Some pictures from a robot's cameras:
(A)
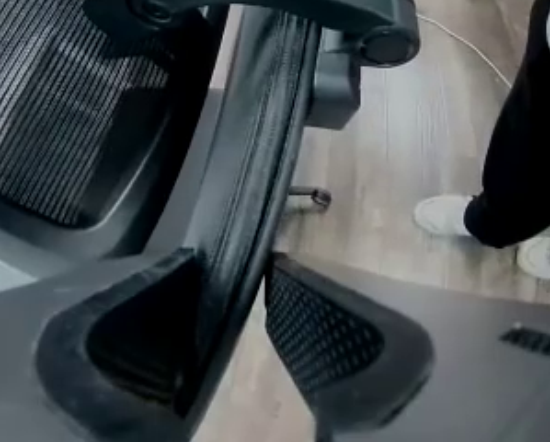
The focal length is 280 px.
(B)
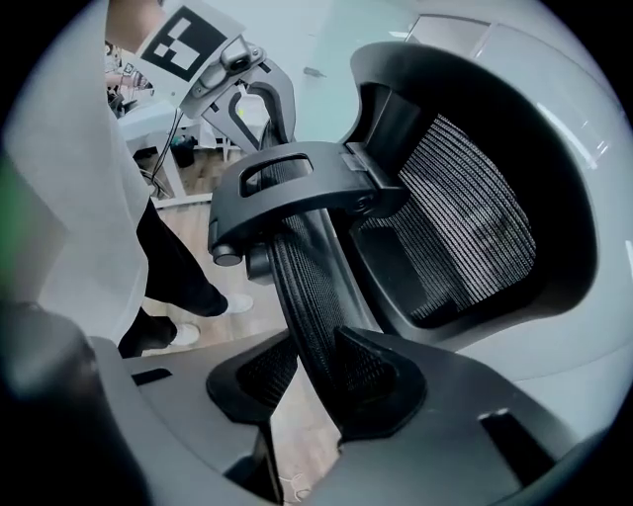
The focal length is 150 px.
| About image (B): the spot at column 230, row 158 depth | 128.9 cm. |
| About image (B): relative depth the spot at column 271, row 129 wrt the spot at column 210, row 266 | -64.0 cm. |
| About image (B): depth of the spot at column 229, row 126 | 12.7 cm. |
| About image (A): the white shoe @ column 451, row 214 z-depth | 74.7 cm. |
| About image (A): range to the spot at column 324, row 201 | 91.0 cm. |
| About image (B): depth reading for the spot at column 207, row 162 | 117.0 cm. |
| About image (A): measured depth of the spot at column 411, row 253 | 81.1 cm. |
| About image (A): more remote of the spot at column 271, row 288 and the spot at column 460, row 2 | The spot at column 460, row 2. |
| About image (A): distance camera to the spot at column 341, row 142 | 90.8 cm. |
